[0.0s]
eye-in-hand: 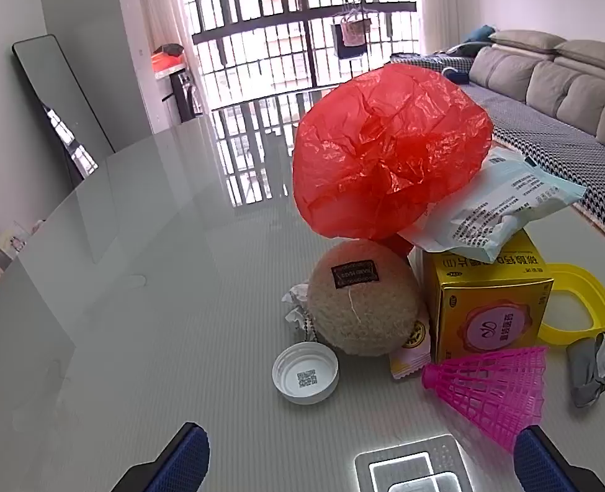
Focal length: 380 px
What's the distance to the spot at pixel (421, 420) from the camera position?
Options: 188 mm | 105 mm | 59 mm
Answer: 188 mm
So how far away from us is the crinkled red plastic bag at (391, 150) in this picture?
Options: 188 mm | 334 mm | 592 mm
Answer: 188 mm
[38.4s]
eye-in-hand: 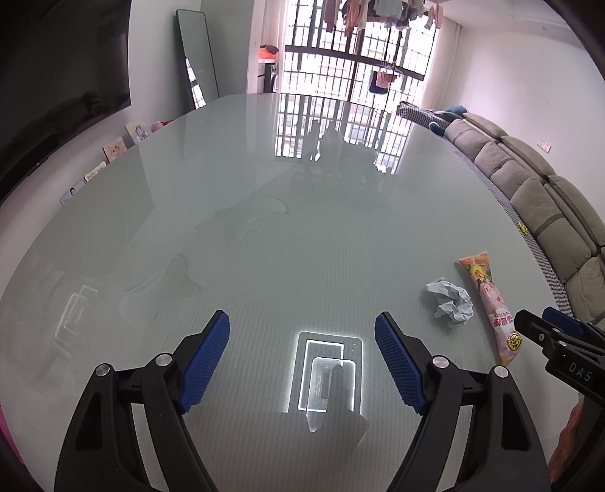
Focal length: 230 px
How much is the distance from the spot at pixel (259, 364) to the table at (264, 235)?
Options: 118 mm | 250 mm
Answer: 118 mm
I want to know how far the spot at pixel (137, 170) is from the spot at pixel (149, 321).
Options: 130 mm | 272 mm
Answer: 272 mm
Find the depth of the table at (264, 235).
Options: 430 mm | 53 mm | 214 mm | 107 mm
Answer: 214 mm
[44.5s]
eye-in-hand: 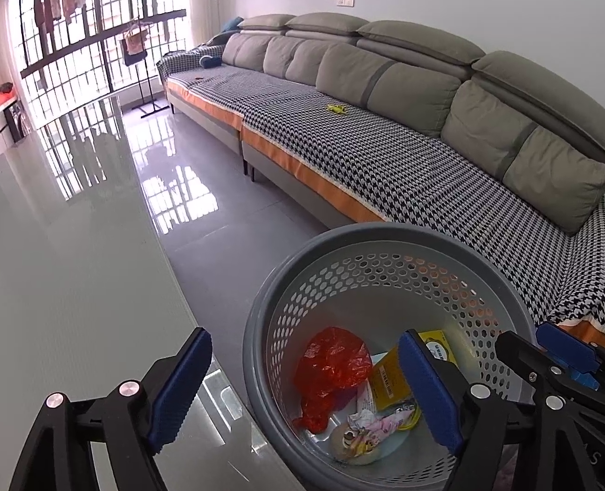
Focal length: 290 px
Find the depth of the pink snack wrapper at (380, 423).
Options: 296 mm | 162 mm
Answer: 296 mm
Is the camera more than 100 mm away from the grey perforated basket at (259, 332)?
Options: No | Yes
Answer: Yes
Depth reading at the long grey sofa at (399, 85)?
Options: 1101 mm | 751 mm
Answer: 1101 mm
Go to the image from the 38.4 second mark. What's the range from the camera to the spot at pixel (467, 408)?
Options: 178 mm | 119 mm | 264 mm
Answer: 119 mm
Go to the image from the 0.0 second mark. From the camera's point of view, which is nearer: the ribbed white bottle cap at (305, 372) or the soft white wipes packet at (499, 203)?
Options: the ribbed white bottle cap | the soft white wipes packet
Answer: the soft white wipes packet
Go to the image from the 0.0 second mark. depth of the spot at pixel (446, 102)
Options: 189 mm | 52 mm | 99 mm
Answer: 189 mm
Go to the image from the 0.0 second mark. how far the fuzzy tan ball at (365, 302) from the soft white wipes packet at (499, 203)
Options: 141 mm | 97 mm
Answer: 97 mm
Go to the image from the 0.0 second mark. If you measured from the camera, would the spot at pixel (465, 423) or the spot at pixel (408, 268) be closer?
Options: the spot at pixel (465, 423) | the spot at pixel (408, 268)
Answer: the spot at pixel (465, 423)
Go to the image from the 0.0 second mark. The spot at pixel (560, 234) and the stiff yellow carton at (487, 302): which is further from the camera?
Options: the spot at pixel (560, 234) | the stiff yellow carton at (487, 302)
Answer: the spot at pixel (560, 234)
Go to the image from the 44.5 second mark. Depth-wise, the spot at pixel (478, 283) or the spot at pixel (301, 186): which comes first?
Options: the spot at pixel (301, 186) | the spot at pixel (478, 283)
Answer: the spot at pixel (478, 283)
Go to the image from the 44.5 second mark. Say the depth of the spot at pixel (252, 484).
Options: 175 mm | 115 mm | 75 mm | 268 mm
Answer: 115 mm
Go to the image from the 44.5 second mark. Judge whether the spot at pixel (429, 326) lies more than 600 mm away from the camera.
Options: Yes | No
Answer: No
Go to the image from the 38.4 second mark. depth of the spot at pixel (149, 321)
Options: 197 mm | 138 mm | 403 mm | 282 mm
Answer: 138 mm
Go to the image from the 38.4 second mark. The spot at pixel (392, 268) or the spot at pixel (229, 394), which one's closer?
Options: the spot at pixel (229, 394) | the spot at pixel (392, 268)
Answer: the spot at pixel (229, 394)
